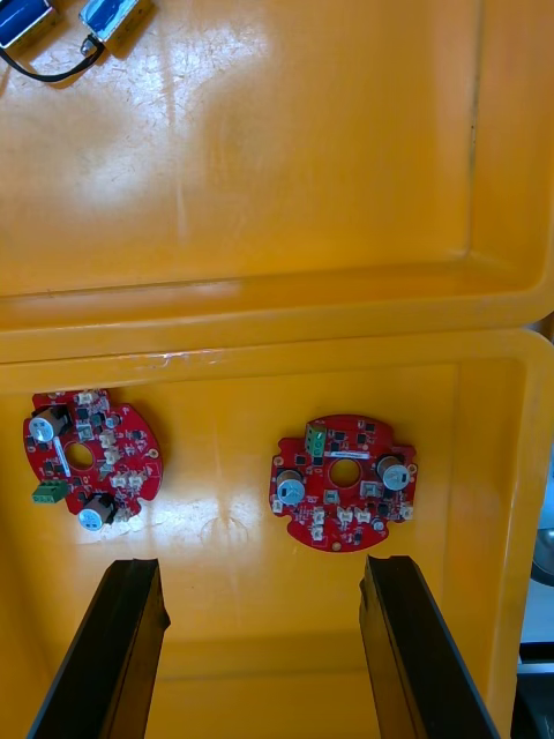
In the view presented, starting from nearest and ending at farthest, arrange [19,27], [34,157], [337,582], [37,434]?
[19,27]
[34,157]
[37,434]
[337,582]

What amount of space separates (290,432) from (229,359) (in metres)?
0.099

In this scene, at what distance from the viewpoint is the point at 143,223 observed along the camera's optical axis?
9.53 inches

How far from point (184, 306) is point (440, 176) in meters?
0.148

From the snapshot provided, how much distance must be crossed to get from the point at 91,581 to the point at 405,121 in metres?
0.353

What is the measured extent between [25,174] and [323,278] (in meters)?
0.165

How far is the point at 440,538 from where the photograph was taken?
12.08 inches

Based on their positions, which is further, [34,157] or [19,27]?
[34,157]

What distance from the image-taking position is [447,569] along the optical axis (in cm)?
31.0

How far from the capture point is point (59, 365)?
0.200 m

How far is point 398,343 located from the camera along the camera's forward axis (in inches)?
7.72

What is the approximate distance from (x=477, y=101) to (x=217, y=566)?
1.049 feet

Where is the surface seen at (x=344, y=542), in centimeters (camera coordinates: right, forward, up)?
(5.0, 29.0, -11.8)

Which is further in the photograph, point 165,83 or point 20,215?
point 20,215

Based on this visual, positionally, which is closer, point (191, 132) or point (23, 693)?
point (191, 132)

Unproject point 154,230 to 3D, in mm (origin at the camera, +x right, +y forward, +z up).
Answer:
(-60, 243, 69)

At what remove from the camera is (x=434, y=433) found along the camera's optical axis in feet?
0.922

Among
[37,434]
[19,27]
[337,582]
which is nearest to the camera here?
[19,27]

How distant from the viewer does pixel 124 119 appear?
226 millimetres

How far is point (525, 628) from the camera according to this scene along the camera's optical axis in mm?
337

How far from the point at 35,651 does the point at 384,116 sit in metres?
0.425

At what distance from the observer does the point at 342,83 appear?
220 millimetres

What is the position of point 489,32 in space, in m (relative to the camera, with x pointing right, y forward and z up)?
(0.105, 0.209, 0.152)
